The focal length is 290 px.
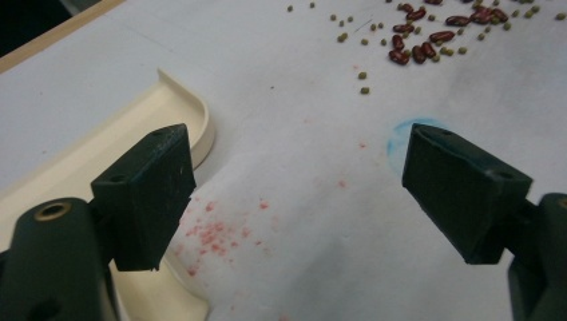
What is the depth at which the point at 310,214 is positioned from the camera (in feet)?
0.517

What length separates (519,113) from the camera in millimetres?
169

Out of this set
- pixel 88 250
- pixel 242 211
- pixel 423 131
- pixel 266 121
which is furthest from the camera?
pixel 266 121

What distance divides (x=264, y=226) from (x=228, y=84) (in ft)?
0.409

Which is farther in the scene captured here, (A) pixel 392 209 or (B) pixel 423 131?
(A) pixel 392 209

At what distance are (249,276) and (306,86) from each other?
0.136 meters

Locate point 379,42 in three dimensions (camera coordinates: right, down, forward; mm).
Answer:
(75, -93, 226)

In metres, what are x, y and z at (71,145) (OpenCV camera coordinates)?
(-0.161, -0.012, 0.219)

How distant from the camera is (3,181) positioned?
0.214 m

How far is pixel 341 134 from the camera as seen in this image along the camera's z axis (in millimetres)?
183

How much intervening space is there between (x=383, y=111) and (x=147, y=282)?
16.9cm

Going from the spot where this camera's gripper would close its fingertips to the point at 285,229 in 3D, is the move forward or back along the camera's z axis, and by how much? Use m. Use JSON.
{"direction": "forward", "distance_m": 0.048}

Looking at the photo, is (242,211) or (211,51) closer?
(242,211)

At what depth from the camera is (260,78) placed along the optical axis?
0.748 ft

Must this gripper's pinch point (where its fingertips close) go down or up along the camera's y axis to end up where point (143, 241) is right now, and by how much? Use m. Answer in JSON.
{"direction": "down", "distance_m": 0.025}

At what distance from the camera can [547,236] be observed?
0.200 feet

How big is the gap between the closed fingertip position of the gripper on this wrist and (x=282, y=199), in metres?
0.064

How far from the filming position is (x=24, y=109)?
0.263m

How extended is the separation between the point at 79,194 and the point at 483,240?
22.1 centimetres

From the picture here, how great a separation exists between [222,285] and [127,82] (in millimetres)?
206

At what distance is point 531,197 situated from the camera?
141 millimetres

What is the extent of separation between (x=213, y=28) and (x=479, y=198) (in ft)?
0.909

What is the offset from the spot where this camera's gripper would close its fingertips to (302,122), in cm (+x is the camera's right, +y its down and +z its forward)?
(0.8, -2.1, 8.7)

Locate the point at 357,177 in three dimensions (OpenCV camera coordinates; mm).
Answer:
(42, 9, 165)

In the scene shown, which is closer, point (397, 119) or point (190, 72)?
point (397, 119)

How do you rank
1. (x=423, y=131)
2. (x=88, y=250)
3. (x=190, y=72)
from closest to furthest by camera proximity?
1. (x=88, y=250)
2. (x=423, y=131)
3. (x=190, y=72)

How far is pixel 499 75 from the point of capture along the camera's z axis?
18.7 cm
